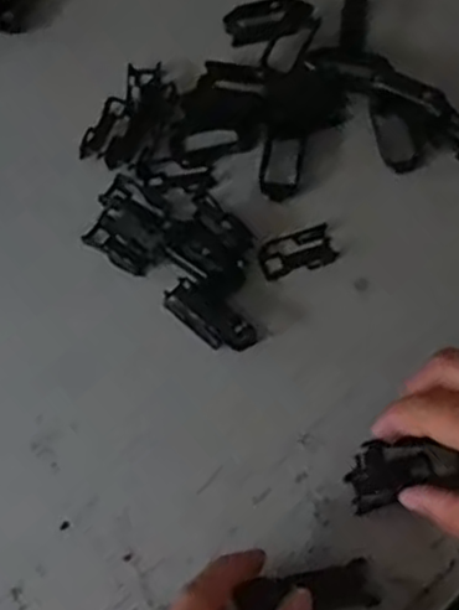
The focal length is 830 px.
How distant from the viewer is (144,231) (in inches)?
17.61

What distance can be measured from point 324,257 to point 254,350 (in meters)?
0.065

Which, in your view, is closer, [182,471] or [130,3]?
[182,471]

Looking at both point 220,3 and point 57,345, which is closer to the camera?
point 57,345

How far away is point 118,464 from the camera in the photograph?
1.321 feet

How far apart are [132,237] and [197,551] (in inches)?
6.50

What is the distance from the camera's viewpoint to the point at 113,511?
39.4 cm

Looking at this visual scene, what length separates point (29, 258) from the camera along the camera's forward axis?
1.446 feet

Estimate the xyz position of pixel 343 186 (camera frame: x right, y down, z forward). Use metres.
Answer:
(0.062, -0.065, 0.457)

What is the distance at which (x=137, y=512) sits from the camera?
393 millimetres

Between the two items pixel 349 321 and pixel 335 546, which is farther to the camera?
pixel 349 321

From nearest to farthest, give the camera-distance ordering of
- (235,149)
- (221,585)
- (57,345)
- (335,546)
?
(221,585)
(335,546)
(57,345)
(235,149)

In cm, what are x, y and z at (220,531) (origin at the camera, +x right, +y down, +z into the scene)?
(-0.4, 10.4, 38.7)

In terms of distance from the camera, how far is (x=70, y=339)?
0.424m

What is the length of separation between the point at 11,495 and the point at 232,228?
0.174 meters

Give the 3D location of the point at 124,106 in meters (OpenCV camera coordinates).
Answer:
(-0.060, -0.115, 0.476)

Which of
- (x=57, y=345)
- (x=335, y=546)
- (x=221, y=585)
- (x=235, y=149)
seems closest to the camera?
(x=221, y=585)

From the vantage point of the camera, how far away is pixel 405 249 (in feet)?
1.469

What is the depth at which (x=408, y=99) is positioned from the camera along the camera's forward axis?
1.516ft

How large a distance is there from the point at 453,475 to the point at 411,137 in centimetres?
18.9

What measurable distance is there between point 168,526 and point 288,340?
0.107m

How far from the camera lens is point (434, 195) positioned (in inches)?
18.06
